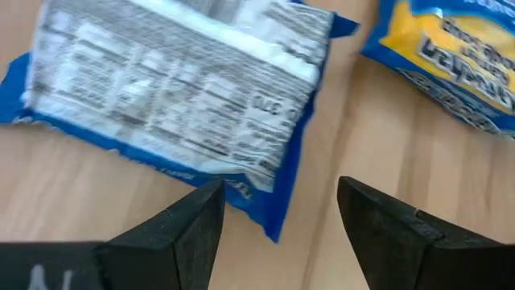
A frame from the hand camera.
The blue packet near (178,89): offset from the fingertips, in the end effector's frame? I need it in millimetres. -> Left by 42mm / up by 42mm / forward by 7mm.
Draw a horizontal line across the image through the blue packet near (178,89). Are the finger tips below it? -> Yes.
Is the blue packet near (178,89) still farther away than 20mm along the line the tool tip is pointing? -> No.
